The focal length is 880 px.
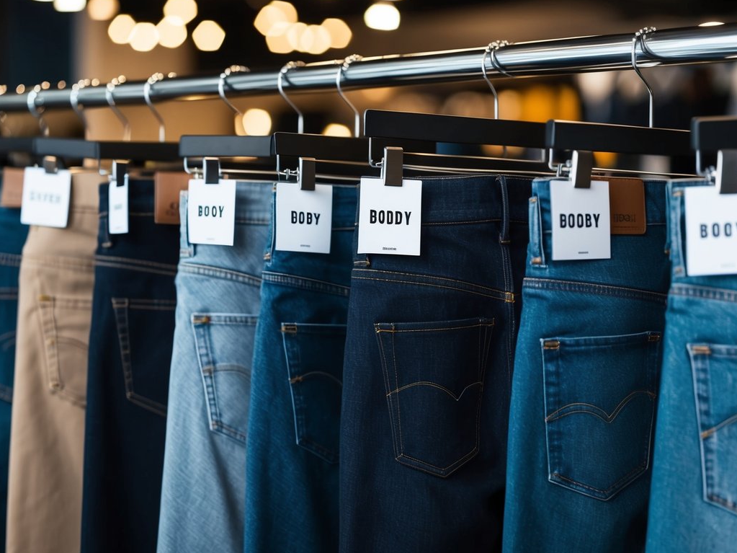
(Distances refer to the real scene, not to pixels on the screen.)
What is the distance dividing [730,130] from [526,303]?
0.99ft

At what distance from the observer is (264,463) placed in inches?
48.9

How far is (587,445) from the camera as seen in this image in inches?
41.6

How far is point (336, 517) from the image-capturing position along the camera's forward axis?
4.33 ft

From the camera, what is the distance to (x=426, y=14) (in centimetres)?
543

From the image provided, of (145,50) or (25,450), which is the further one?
(145,50)

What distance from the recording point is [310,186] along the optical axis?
1255 mm

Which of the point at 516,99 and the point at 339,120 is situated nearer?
the point at 516,99

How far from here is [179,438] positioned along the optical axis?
1346mm

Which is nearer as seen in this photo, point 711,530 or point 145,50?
point 711,530

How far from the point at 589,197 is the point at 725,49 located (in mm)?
217

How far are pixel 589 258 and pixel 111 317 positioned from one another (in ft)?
2.69

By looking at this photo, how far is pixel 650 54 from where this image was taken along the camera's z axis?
41.6 inches

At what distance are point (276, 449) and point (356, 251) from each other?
0.32 metres

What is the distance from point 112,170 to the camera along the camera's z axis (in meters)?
1.50

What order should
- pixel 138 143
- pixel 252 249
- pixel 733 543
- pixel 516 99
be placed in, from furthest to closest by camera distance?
pixel 516 99 > pixel 138 143 > pixel 252 249 > pixel 733 543

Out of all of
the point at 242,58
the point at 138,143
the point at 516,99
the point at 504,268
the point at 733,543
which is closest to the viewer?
the point at 733,543

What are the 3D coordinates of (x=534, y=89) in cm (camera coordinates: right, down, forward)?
(87, -99, 468)

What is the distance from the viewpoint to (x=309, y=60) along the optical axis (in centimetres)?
605

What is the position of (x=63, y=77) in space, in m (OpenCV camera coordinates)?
(-2.01, -1.31, 5.78)

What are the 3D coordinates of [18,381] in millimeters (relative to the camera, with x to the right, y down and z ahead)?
(-636, 190, 1589)

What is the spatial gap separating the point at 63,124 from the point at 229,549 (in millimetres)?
4951

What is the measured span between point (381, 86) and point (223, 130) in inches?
202
